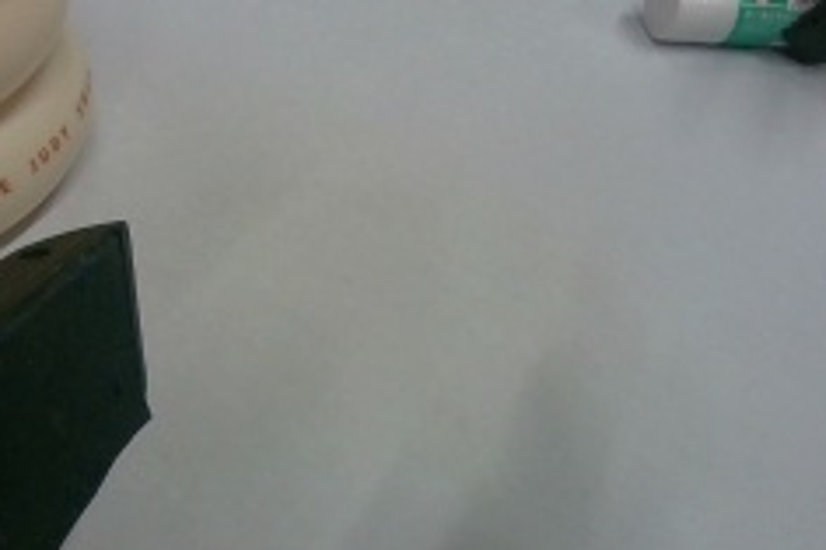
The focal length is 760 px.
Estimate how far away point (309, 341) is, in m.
0.176
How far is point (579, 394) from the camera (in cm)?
18.1
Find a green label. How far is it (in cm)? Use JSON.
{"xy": [771, 1], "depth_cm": 28.5}
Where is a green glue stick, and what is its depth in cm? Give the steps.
Pixel: (712, 8)
Edges: (645, 4), (798, 16)
Apparent size = √((798 − 645)² + (16 − 4)²) = 153 px
Physical size ≈ 5.8 cm
Depth = focal length × physical size ÷ apparent size = 760 × 5.8 ÷ 153 = 28.8 cm
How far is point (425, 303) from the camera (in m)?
0.190
